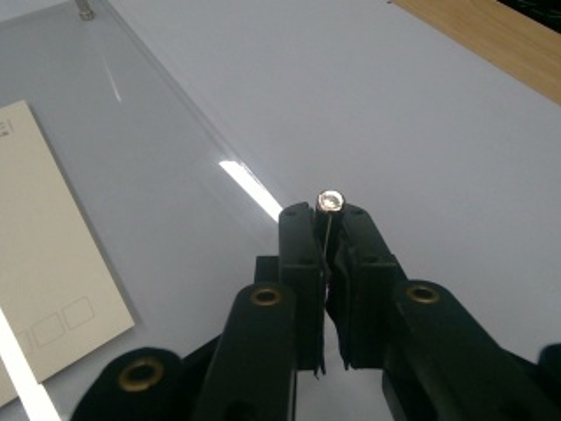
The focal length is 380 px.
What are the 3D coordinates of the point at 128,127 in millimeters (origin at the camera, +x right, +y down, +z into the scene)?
(-73, -40, 184)

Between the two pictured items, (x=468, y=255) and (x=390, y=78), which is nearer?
(x=468, y=255)

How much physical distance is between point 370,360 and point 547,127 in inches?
7.08

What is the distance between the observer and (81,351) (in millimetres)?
129

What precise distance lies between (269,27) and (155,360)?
0.216 meters

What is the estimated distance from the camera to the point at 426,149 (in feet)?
0.595

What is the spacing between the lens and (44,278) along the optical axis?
142 mm

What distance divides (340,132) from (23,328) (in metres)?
0.152

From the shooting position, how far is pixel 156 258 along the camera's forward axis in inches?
5.83

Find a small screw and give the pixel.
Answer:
[332,200]

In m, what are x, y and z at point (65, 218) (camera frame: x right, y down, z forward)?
(-0.087, 0.003, 0.156)

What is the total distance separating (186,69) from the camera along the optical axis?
0.207 meters

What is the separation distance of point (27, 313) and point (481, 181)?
19.2 centimetres

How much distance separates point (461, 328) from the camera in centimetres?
6.0

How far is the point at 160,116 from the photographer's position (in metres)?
0.188

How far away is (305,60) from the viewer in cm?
21.4

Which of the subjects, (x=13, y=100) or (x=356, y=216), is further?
(x=13, y=100)

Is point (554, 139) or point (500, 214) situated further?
point (554, 139)
